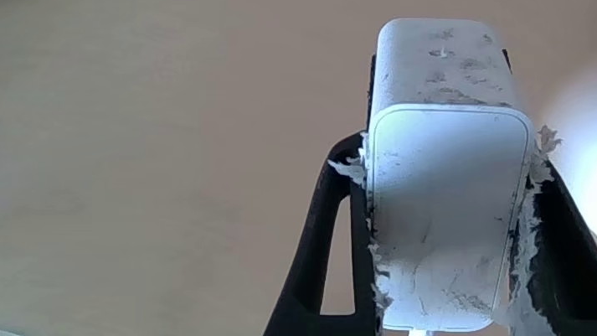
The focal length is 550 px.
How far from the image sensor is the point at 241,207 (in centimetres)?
23.8

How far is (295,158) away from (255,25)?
6.3cm

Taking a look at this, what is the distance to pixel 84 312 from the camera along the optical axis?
239mm

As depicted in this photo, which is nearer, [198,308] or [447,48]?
[447,48]

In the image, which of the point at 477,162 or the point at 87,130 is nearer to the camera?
the point at 477,162

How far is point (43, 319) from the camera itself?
24.0cm

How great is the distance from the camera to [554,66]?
23.3cm

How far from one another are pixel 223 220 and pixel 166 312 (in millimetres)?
44

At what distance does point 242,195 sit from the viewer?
0.239 meters

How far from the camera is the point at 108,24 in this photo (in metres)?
0.258

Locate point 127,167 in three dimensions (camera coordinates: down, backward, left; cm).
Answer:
(0.0, -24.7, 7.1)

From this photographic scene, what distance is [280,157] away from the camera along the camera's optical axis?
0.240 metres

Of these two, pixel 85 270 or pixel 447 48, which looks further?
pixel 85 270

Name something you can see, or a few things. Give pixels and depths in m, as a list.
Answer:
- small white cube adapter (448, 219): 0.100 m

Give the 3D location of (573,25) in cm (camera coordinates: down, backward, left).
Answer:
(-6.6, -23.5, -12.6)

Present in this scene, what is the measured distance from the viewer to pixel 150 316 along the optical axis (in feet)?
0.773

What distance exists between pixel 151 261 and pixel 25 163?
0.225 feet

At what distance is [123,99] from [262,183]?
7.1 centimetres
